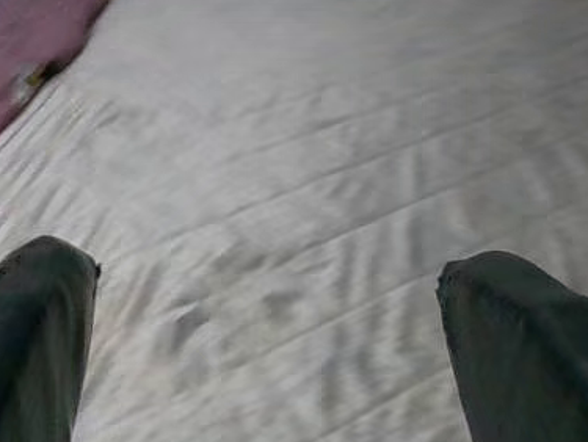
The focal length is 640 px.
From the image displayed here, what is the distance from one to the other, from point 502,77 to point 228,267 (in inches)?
22.39

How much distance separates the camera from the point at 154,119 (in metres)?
0.894

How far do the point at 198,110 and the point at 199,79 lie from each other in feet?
0.336

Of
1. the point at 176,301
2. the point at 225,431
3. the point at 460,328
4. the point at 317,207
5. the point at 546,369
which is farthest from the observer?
the point at 317,207

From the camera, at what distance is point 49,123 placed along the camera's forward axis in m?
0.886

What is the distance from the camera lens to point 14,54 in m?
1.004

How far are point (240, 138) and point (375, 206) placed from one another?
0.718ft

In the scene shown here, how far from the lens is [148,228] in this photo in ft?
2.308

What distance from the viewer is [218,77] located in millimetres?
999

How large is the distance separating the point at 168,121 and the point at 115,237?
0.838 ft

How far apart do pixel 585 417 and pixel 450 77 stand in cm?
98.0

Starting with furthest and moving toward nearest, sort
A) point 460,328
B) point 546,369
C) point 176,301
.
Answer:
point 176,301, point 460,328, point 546,369

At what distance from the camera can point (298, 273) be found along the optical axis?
0.651 m

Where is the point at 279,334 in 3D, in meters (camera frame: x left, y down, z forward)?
(0.014, 0.104, 0.587)

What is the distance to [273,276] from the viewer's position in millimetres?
648

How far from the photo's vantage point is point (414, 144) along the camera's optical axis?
0.845 metres

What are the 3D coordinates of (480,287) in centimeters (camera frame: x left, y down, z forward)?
(-2.5, 0.9, 9.2)

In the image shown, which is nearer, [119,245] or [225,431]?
[225,431]

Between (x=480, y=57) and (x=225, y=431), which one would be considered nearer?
(x=225, y=431)

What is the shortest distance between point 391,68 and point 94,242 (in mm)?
560

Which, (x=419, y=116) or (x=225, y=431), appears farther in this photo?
(x=419, y=116)

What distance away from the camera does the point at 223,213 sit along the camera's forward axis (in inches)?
28.59

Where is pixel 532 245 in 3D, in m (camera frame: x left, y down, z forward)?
(-0.245, 0.026, 0.697)
